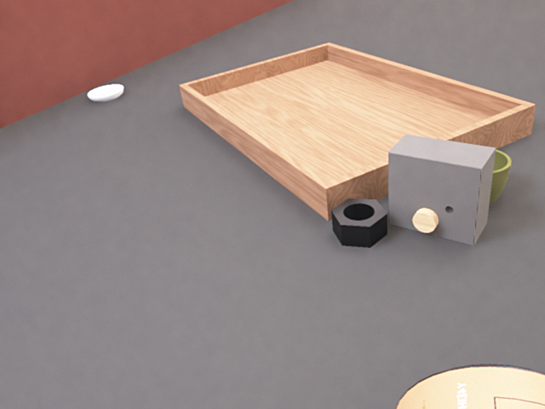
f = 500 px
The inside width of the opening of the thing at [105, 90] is 0.051 meters.
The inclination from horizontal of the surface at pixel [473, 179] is 90 deg.
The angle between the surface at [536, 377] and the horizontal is 13 deg.
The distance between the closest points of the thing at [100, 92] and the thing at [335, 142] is 0.132 meters.
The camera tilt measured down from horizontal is 32 deg.
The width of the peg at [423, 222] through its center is 0.018 meters.
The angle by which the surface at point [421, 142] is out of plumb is 90 deg.
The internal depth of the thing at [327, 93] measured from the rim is 0.023 meters.
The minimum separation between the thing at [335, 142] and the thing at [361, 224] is 0.008 meters.
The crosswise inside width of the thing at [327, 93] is 0.231 meters.
